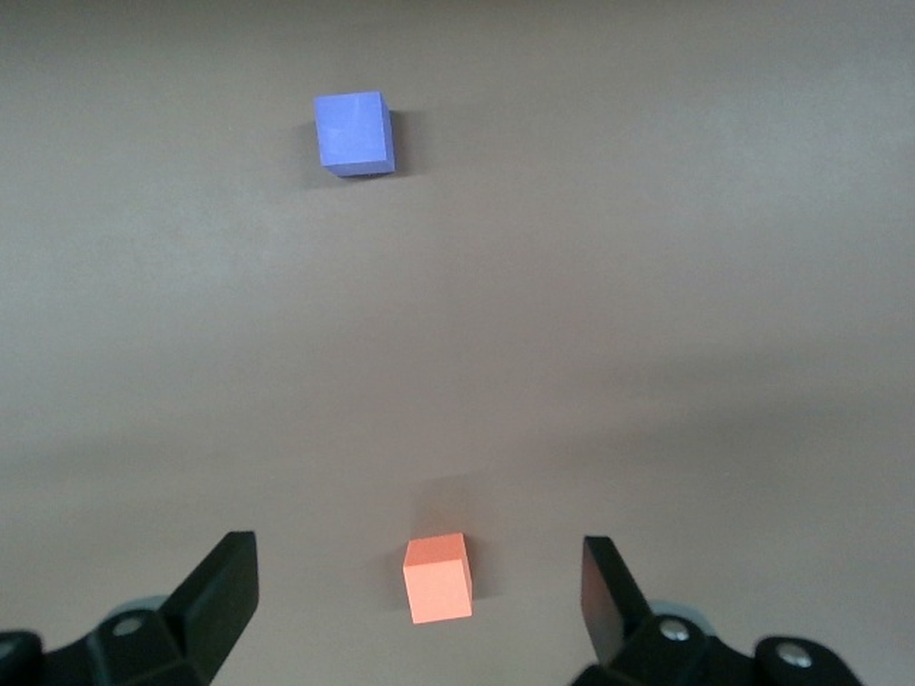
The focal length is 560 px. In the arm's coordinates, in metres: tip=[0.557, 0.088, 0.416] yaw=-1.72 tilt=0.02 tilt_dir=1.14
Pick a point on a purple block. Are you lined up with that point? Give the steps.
Purple block: pixel (352, 133)
Spot straight below the gripper: (455, 358)
Offset right in the picture ≈ -0.088 m
Offset up in the picture ≈ 0.212 m
Picture right, in the arm's axes = (cos(yaw), sin(yaw)) = (cos(-1.72), sin(-1.72)) = (-0.149, -0.989)
Picture up, in the arm's axes = (-sin(yaw), cos(yaw)) = (0.989, -0.149)
Move = offset right · picture right + offset up · picture up = -0.088 · (-0.149, -0.989) + 0.212 · (0.989, -0.149) = (0.223, 0.055) m
Target = tip + move = (0.557, 0.088) + (0.223, 0.055) = (0.780, 0.143) m
Distance to move = √(0.223² + 0.055²) = 0.230 m
Lined up (within 0.02 m)? 0.230 ≥ 0.02, so no
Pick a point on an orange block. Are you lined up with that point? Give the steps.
Orange block: pixel (438, 578)
Spot straight below the gripper: (455, 358)
Offset right in the picture ≈ -0.019 m
Offset up in the picture ≈ -0.217 m
Picture right, in the arm's axes = (cos(yaw), sin(yaw)) = (cos(-1.72), sin(-1.72)) = (-0.149, -0.989)
Picture up, in the arm's axes = (-sin(yaw), cos(yaw)) = (0.989, -0.149)
Move = offset right · picture right + offset up · picture up = -0.019 · (-0.149, -0.989) + (-0.217) · (0.989, -0.149) = (-0.212, 0.051) m
Target = tip + move = (0.557, 0.088) + (-0.212, 0.051) = (0.345, 0.139) m
Distance to move = √((-0.212)² + 0.051²) = 0.218 m
Lined up (within 0.02 m)? 0.218 ≥ 0.02, so no
